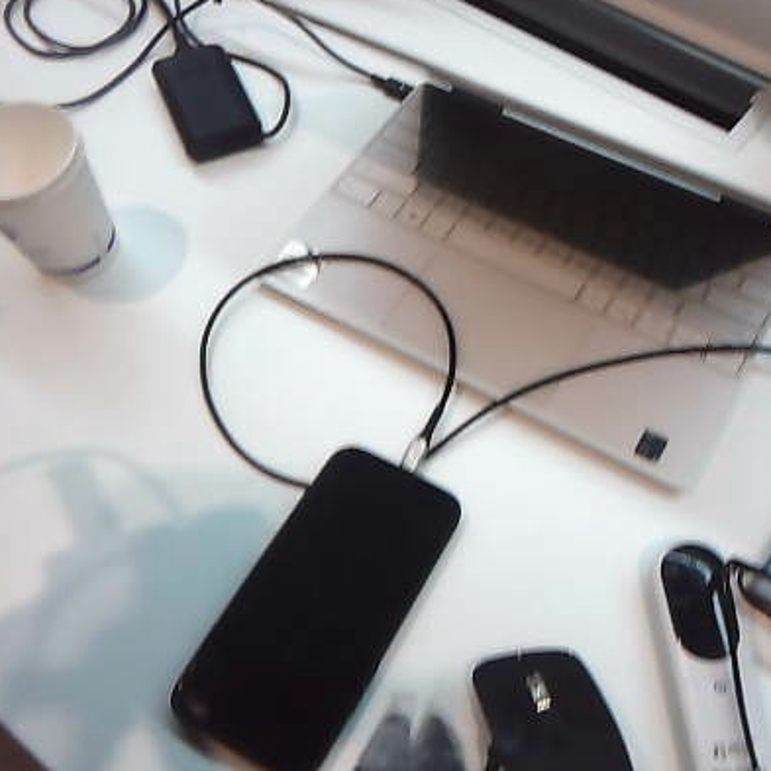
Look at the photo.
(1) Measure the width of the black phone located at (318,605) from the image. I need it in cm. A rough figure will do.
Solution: roughly 8 centimeters
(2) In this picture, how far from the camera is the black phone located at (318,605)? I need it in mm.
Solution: Looks like 453 millimeters.
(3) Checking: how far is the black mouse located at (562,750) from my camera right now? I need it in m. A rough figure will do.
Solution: 0.39 meters, roughly.
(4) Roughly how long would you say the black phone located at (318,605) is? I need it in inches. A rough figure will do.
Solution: About 6 inches, I think.
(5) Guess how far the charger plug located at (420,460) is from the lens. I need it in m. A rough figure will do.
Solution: 0.50 meters or so.
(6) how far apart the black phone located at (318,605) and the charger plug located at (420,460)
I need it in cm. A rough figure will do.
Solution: About 10 centimeters apart.
